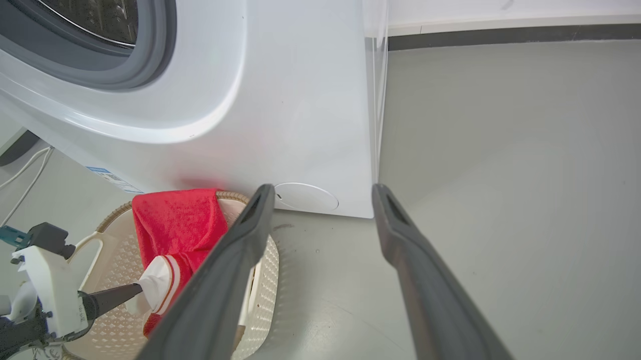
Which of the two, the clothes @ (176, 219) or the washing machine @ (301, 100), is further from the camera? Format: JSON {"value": "clothes"}
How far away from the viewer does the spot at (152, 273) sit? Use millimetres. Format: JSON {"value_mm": 363}
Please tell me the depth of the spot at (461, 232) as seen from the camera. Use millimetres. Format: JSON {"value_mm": 427}
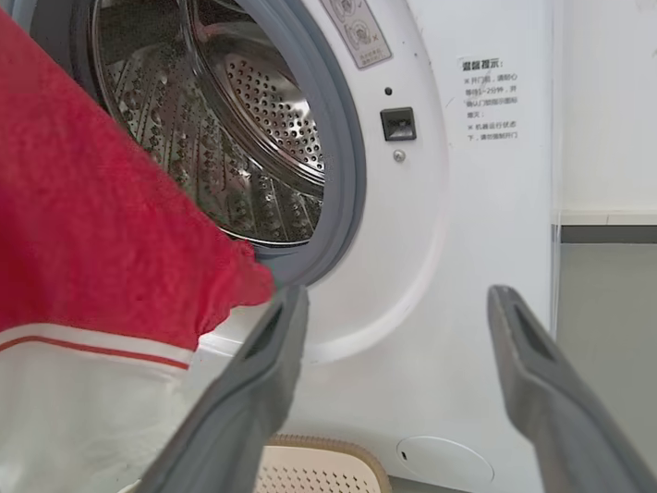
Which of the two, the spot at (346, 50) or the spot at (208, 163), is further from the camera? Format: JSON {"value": "spot at (208, 163)"}
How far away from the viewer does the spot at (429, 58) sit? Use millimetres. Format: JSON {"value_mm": 262}
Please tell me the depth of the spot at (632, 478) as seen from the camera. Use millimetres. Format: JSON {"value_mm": 58}
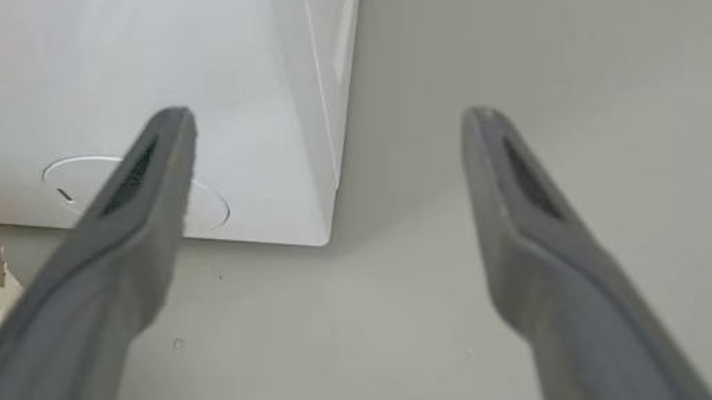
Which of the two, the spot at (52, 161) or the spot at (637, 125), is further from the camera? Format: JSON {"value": "spot at (637, 125)"}
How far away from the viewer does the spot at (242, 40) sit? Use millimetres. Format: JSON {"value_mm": 271}
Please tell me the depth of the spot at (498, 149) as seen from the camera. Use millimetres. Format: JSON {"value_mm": 102}
